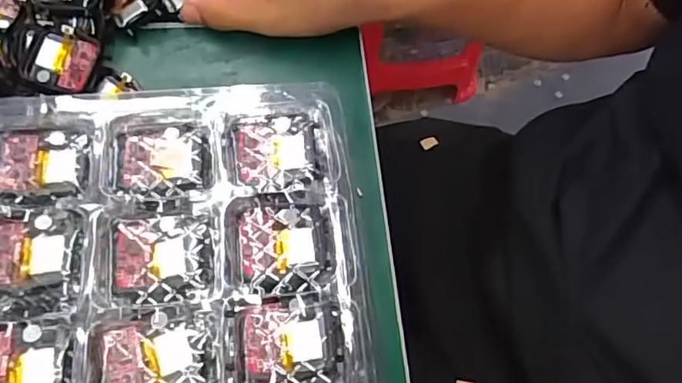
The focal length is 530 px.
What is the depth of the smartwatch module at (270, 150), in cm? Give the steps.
Edge pixels: (232, 149), (317, 149)
Physical span ≈ 4.1 cm
Span in the image = 317 - 232 = 85 px
Depth = focal length × physical span / span in the image = 530 × 4.1 / 85 = 25.6 cm
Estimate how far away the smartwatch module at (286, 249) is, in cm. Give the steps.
Edge pixels: (225, 244), (334, 244)
Physical span ≈ 4.9 cm
Span in the image = 334 - 225 = 109 px
Depth = focal length × physical span / span in the image = 530 × 4.9 / 109 = 23.8 cm
